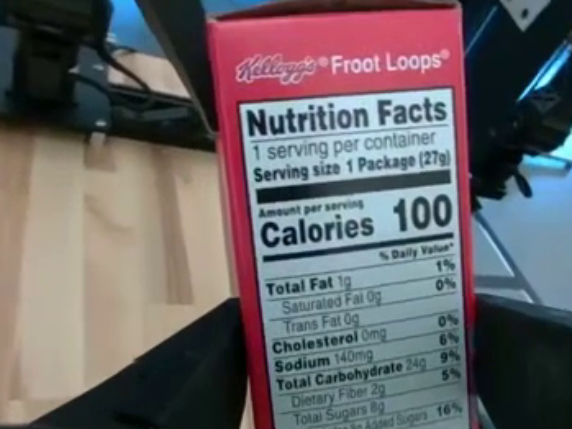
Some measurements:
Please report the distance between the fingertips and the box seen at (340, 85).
About 48 mm.

